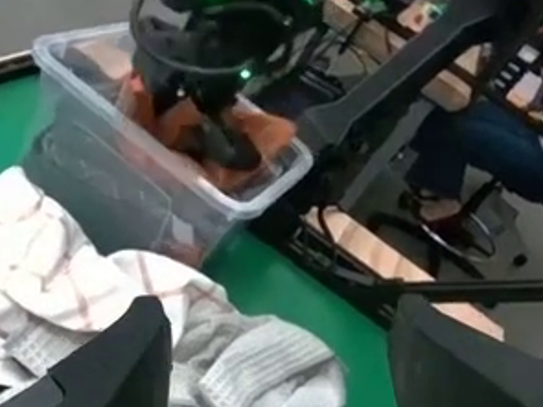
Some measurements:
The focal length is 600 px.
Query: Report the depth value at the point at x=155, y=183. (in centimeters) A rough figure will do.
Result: 54 centimeters
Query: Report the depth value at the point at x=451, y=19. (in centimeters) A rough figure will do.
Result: 64 centimeters
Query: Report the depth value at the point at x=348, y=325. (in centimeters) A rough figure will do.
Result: 71 centimeters
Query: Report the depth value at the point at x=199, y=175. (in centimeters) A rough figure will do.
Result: 52 centimeters
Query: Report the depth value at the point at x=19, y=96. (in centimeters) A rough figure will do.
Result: 71 centimeters
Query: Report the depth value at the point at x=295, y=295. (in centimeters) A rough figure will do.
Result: 70 centimeters
